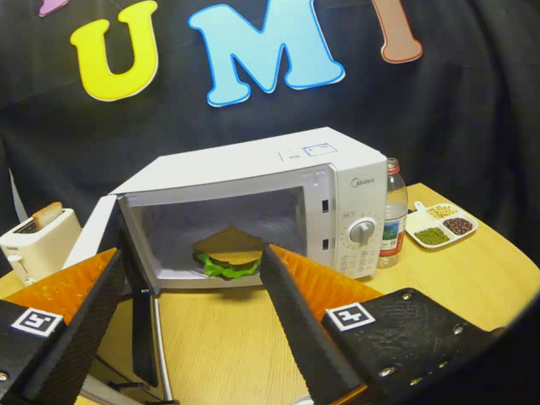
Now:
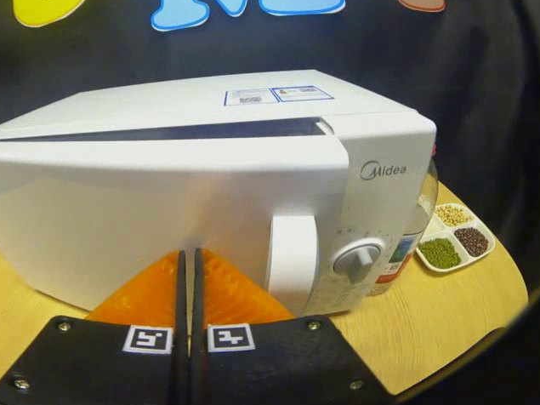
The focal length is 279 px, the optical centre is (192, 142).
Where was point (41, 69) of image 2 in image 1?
[114, 134]
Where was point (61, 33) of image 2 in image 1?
[131, 105]
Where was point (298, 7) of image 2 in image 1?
[313, 81]
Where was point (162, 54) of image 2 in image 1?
[218, 123]
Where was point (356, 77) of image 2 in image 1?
[359, 126]
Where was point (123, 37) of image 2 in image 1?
[185, 110]
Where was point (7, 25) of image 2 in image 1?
[77, 96]
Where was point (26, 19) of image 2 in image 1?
[97, 93]
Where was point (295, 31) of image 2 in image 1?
[311, 98]
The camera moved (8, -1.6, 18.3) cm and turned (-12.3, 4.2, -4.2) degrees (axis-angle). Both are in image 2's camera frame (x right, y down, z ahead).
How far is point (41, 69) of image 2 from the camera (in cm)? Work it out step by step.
In image 1: (114, 134)
Lens distortion: too large to triangulate
Depth: about 56.5 cm
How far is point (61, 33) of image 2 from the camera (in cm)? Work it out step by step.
In image 1: (131, 105)
Lens distortion: too large to triangulate
Depth: about 52.1 cm
